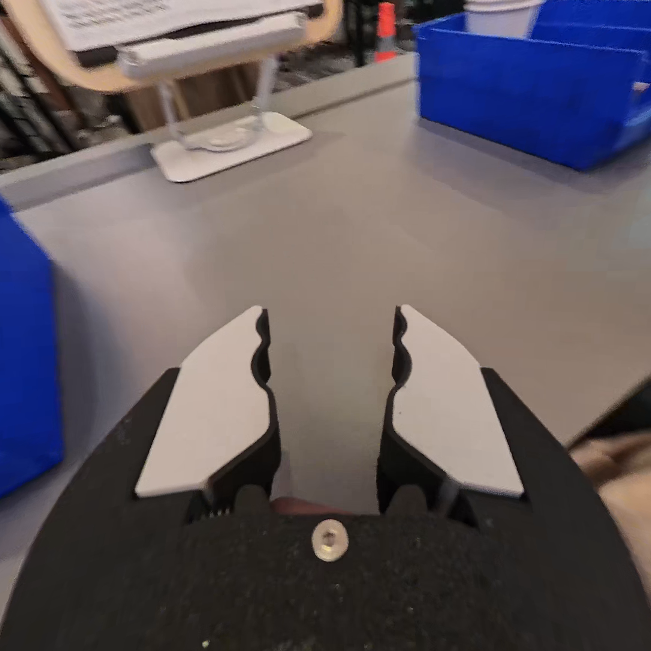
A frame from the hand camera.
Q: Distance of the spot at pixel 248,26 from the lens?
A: 13.3 inches
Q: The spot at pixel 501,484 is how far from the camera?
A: 2.3 inches
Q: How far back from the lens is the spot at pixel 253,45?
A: 13.8 inches
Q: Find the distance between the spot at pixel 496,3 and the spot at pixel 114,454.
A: 22.9 inches
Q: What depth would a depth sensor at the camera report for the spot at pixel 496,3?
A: 14.6 inches
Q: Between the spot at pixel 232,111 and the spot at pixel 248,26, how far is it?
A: 11.5 inches
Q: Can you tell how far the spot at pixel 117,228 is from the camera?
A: 14.6 inches
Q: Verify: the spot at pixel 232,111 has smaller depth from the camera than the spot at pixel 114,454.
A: no
